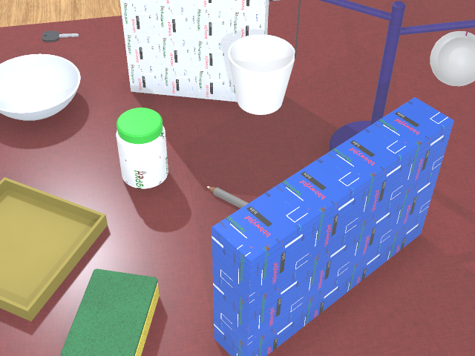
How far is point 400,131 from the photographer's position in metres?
0.74

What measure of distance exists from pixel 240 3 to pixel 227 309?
17.27 inches

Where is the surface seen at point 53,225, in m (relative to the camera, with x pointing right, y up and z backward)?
(-0.229, -0.059, -0.885)

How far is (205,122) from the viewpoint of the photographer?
3.391ft

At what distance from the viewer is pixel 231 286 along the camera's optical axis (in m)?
0.67

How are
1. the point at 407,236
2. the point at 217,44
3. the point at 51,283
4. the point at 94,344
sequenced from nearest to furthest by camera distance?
the point at 94,344, the point at 51,283, the point at 407,236, the point at 217,44

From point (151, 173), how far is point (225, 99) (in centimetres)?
21.2

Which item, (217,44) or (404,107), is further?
(217,44)

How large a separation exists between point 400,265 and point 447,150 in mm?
228

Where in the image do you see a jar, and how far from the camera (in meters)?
[142, 147], 0.879 meters

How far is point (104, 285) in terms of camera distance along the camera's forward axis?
0.78m

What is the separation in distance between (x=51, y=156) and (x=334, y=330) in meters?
0.46

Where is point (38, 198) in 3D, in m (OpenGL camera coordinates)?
(-0.256, -0.026, -0.912)

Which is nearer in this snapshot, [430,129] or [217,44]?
[430,129]

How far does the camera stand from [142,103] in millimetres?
1064

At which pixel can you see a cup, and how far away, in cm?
(260, 84), 88.4 cm

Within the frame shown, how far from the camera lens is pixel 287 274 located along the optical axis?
68.2cm

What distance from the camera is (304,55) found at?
115.7 centimetres

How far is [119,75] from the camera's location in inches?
43.82
